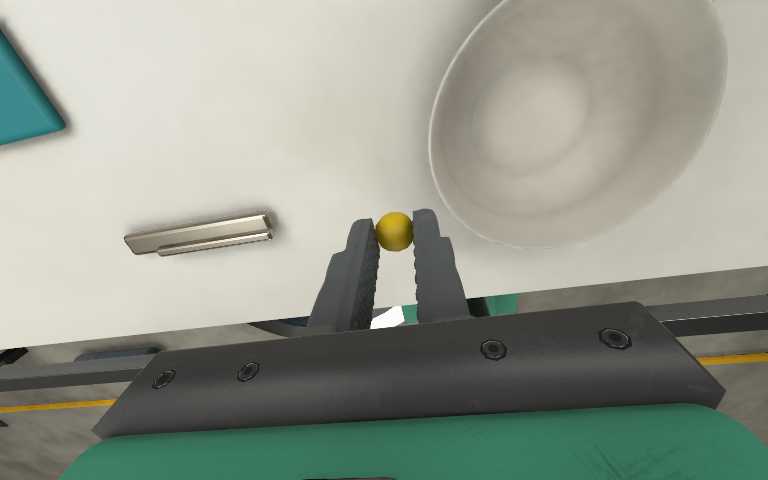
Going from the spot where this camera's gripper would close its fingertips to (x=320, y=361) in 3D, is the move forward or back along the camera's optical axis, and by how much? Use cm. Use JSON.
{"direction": "back", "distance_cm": 9.0}

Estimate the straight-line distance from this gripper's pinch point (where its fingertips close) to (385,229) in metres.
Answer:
0.01

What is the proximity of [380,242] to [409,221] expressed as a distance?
0.056ft

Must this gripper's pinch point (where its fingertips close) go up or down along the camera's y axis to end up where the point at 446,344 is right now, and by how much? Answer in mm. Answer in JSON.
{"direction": "down", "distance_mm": 25}

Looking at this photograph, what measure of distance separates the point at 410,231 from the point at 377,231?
0.052 ft

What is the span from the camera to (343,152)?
286 millimetres

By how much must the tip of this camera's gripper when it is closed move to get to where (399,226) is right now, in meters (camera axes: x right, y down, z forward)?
(0.001, -0.002, -0.013)

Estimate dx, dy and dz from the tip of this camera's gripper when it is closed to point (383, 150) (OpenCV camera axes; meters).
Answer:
(-0.006, -0.080, 0.130)

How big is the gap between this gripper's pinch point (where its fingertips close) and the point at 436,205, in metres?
0.17

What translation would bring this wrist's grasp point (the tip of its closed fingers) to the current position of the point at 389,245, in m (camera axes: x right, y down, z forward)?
(-0.003, 0.007, -0.009)

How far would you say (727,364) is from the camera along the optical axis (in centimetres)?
148.3

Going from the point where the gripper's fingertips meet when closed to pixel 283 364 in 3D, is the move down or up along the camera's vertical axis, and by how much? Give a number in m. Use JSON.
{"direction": "down", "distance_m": 0.031}

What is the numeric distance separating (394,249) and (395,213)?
17 mm

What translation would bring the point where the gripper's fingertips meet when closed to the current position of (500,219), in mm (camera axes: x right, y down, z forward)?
(96, -14, 111)

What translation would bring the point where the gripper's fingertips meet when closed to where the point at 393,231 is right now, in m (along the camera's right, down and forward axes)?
(-0.002, 0.001, -0.013)

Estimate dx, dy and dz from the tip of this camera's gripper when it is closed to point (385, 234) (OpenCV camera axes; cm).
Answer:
(-0.5, 0.2, -1.2)

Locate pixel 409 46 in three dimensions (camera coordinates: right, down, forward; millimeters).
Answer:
(20, -154, 239)

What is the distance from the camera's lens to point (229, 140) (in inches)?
11.29

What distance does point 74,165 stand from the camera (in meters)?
0.31

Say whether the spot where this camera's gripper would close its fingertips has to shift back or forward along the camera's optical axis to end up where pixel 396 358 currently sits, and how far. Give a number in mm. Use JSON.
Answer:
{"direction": "back", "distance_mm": 93}
